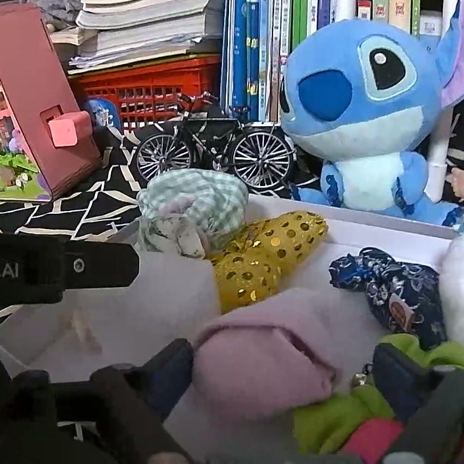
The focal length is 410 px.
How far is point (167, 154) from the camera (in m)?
0.44
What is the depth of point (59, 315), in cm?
22.9
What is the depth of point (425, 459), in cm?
6.1
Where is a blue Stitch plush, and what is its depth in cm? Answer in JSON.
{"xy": [365, 90], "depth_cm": 28.4}
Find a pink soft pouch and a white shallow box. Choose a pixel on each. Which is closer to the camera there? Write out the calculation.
Pink soft pouch: pixel (265, 358), depth ≈ 13.8 cm
White shallow box: pixel (169, 301), depth ≈ 18.8 cm
Comparison: 13.8 < 18.8
Answer: pink soft pouch
